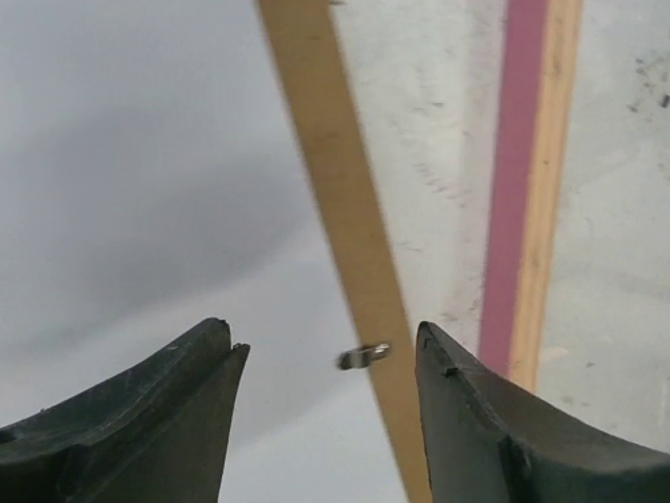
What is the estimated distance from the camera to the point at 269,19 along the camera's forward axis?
0.174 metres

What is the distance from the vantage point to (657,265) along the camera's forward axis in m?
0.283

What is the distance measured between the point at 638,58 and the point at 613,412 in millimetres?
179

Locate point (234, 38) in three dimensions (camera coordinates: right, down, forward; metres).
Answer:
(-0.029, -0.062, 0.171)

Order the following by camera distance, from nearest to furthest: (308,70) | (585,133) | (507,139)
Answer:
(308,70)
(507,139)
(585,133)

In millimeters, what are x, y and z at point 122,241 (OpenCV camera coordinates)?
(-64, -3, 175)

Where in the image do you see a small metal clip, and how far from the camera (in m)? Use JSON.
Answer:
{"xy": [364, 356], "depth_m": 0.221}

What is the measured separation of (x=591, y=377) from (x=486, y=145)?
143 millimetres

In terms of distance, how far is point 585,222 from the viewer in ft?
0.833

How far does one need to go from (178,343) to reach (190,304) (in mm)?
68

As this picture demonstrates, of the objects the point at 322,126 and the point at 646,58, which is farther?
the point at 646,58

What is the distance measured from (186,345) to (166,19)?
0.096 m

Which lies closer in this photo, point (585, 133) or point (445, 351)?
point (445, 351)

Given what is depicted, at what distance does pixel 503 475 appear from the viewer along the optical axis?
0.070m

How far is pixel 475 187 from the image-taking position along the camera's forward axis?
0.734 feet

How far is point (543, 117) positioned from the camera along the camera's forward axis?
20.5cm

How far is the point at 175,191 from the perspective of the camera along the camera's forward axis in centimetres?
17.7

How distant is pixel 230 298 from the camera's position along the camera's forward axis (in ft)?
0.636
